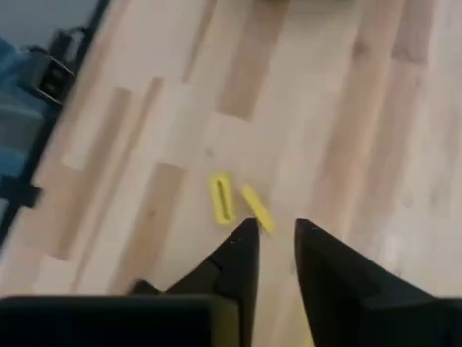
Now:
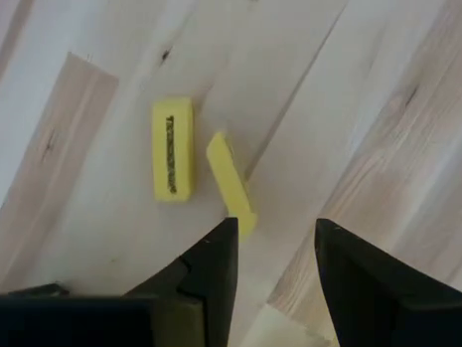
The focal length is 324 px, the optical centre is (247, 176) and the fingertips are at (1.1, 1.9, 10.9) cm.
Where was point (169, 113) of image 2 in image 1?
[217, 179]
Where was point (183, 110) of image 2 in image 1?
[225, 177]
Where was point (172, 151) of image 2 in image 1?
[223, 197]
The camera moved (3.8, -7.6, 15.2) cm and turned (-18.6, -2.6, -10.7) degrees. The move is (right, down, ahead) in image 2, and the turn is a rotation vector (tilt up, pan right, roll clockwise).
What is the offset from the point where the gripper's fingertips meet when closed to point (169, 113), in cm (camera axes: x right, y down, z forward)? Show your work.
Same point in image 1: (217, 179)
Lens distortion: small
Without the rotation = (217, 179) rotated by (18.6, 2.6, 10.7) degrees = (241, 66)
Disparity in x = 241 - 169 = 72 px
Pixels from centre = 241 - 247 = -6 px
Depth = (focal length * move right - pixels from centre * move ahead) / disparity = (324 * 3.8 - (-6) * 15.2) / 72 = (1231.2 - (-91.2)) / 72 = 1322.4 / 72 = 18.4 cm
Right of the camera = (x - centre x) * depth / focal length = (169 - 247) * 18.4 / 324 = -4.4 cm
Down from the camera = (y - centre y) * depth / focal length = (113 - 176) * 18.4 / 324 = -3.6 cm
Offset = (right, down, depth) - fingertips = (-4.4, -3.6, 18.4) - (1.1, 1.9, 10.9) = (-5.5, -5.5, 7.5) cm
Between the fingers? no
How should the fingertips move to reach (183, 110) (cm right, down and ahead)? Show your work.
Same point in image 1: (225, 177)
Lens distortion: small
Without the rotation = (225, 177) rotated by (18.6, 2.6, 10.7) degrees = (249, 66)
Disparity in x = 249 - 183 = 66 px
Pixels from centre = 249 - 247 = 2 px
Depth = (focal length * move right - pixels from centre * move ahead) / disparity = (324 * 3.8 - 2 * 15.2) / 66 = (1231.2 - 30.4) / 66 = 1200.8 / 66 = 18.2 cm
Right of the camera = (x - centre x) * depth / focal length = (183 - 247) * 18.2 / 324 = -3.6 cm
Down from the camera = (y - centre y) * depth / focal length = (110 - 176) * 18.2 / 324 = -3.7 cm
Offset = (right, down, depth) - fingertips = (-3.6, -3.7, 18.2) - (1.1, 1.9, 10.9) = (-4.7, -5.6, 7.3) cm
Between the fingers? no
